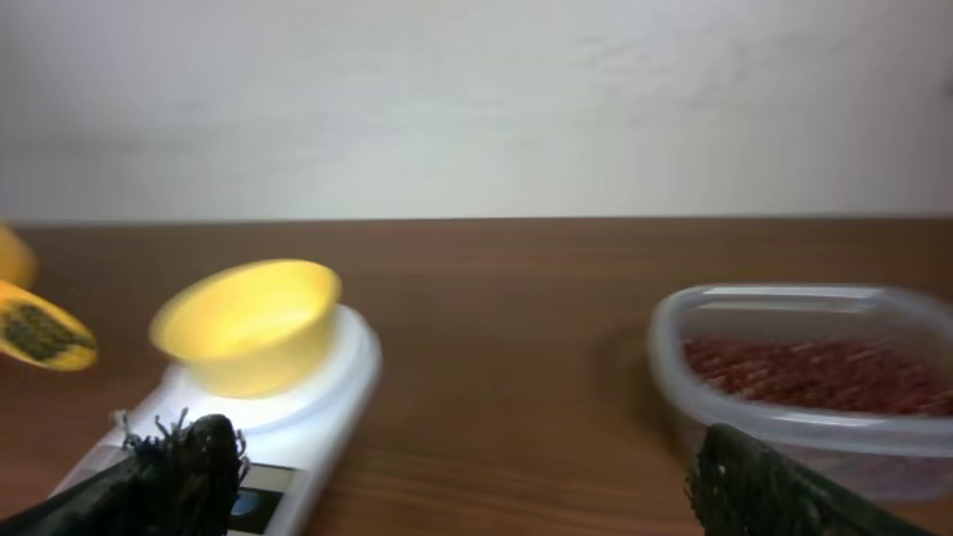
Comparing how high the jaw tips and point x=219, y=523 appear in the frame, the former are higher.
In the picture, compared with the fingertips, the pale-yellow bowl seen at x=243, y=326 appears higher.
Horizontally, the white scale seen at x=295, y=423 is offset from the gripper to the left.
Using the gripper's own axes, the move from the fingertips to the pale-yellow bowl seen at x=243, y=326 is 0.18 m to the left, 0.13 m down and 0.25 m forward.
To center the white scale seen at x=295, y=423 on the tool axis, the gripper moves 0.12 m to the left and 0.15 m down.
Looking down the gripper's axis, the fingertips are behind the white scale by 0.17 m.
